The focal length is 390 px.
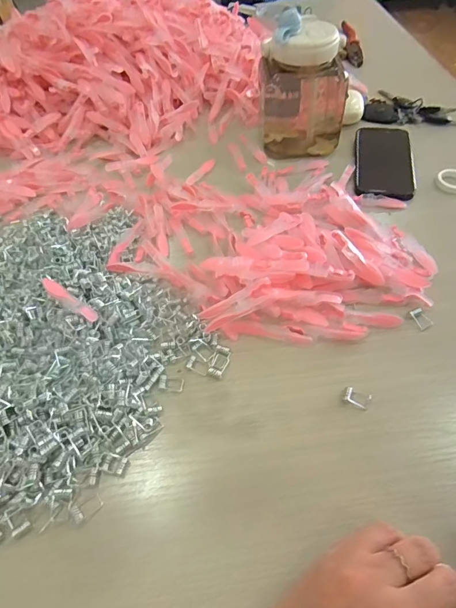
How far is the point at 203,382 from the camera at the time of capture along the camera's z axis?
0.366 meters

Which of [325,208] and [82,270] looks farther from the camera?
[325,208]

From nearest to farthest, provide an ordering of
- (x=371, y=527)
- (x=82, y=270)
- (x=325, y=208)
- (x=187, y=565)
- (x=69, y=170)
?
(x=371, y=527), (x=187, y=565), (x=82, y=270), (x=325, y=208), (x=69, y=170)

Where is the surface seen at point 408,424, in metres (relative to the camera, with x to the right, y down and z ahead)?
(0.154, 0.103, 0.335)

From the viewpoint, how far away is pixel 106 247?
460mm

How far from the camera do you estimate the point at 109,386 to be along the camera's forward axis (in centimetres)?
35.2

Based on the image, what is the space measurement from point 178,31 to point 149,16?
0.055m

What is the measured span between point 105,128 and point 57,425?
1.577 feet

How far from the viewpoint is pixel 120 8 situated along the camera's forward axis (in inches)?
25.82

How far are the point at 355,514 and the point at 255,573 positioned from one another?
3.34 inches

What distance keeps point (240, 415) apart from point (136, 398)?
95 millimetres

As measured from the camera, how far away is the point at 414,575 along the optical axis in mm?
224

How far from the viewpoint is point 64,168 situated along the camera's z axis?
22.40 inches

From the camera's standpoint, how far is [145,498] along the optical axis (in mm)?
309

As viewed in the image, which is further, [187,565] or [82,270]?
[82,270]

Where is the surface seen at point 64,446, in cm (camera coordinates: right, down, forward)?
(-13.4, 11.7, 32.1)

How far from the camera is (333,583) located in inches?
8.87

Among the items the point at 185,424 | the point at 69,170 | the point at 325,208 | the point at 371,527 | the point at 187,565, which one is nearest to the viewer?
the point at 371,527

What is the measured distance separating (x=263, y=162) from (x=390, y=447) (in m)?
0.410

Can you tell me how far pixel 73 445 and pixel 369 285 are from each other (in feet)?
1.043

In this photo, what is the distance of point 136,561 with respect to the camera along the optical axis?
0.936ft

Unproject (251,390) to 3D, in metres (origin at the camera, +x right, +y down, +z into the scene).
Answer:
(0.021, 0.078, 0.357)

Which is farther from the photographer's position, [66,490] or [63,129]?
[63,129]
